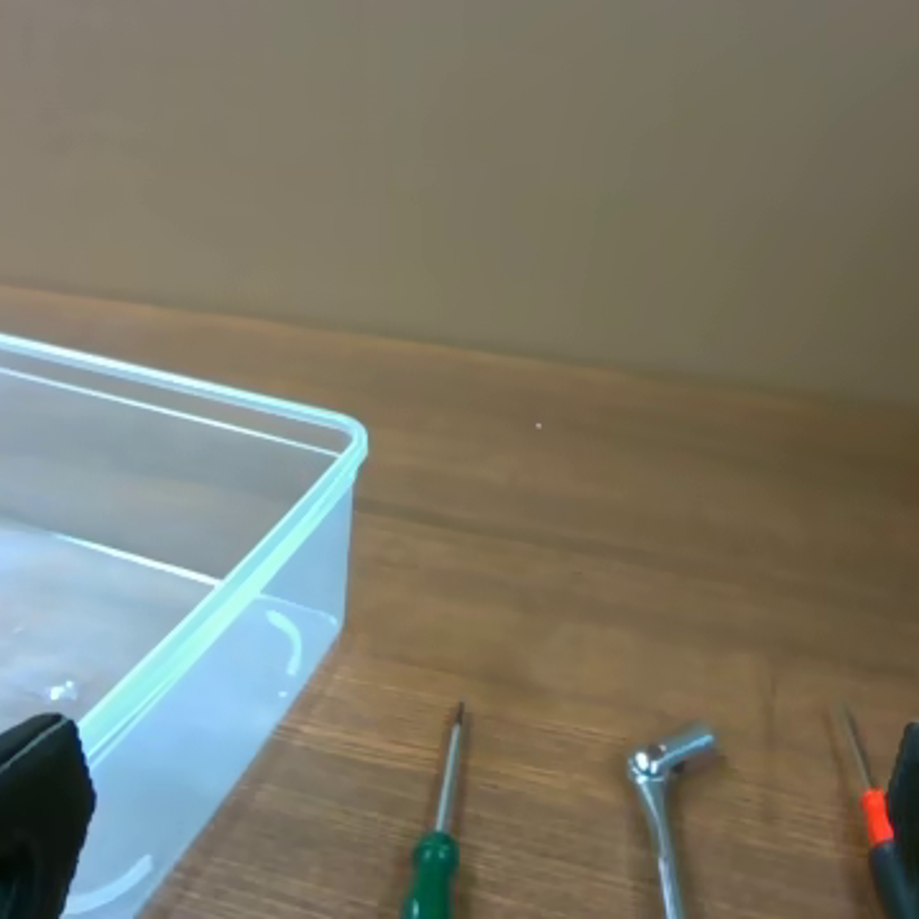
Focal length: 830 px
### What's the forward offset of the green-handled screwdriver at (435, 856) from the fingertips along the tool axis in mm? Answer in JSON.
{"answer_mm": 116}

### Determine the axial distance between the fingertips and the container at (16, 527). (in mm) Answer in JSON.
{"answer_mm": 275}

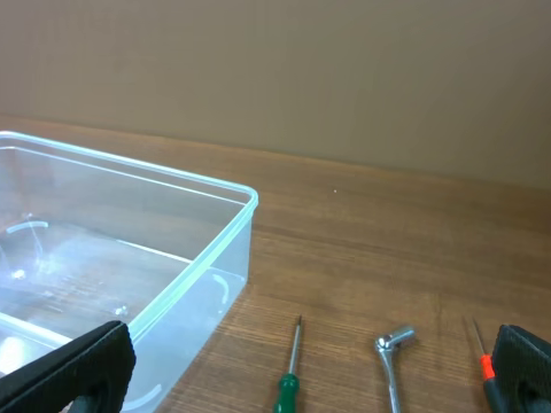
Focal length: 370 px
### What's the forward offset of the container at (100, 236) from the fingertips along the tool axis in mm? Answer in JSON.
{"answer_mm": 276}

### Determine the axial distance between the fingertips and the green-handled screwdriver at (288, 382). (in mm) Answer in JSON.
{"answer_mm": 117}

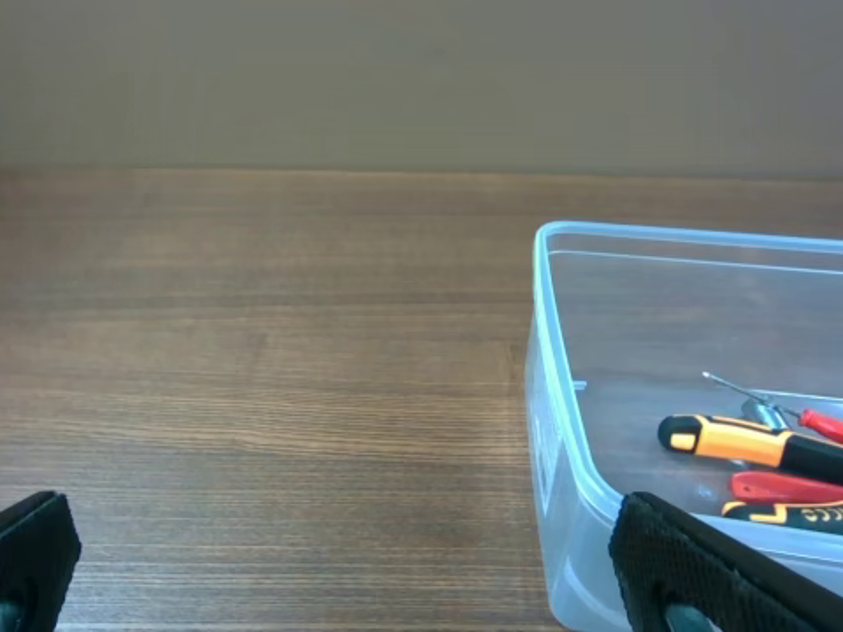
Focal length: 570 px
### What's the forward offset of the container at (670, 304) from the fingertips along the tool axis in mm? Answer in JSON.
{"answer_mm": 232}

